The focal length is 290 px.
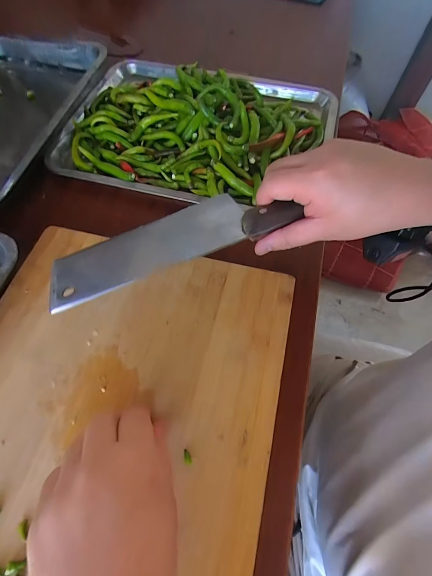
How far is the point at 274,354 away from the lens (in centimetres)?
27.7

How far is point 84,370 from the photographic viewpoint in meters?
0.273

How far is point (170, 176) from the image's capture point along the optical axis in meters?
0.394

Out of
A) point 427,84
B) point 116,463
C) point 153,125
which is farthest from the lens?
point 427,84

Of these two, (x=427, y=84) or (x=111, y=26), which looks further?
(x=427, y=84)

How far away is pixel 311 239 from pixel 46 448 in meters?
0.286

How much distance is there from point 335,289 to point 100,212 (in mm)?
1013

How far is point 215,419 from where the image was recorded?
0.255 meters

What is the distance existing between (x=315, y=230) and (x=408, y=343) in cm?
109.4

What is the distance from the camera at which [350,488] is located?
28.9 cm

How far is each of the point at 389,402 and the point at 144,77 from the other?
61.6 cm

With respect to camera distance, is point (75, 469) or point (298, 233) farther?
point (298, 233)

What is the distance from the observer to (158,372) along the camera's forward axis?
27.1 cm

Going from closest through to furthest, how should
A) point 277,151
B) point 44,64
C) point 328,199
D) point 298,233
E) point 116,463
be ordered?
point 116,463 < point 328,199 < point 298,233 < point 277,151 < point 44,64

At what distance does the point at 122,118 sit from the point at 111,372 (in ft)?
1.235

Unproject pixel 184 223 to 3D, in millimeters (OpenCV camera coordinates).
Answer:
(-32, -65, 294)

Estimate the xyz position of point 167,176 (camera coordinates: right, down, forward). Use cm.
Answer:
(-6.4, -14.9, 38.9)

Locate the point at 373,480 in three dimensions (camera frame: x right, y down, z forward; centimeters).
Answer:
(14.2, 17.4, 26.4)

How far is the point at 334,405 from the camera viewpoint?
39.2 centimetres

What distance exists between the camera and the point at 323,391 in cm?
47.0

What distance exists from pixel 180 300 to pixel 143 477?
0.166 m

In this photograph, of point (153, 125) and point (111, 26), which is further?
point (111, 26)

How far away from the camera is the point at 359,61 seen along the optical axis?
4.177 ft
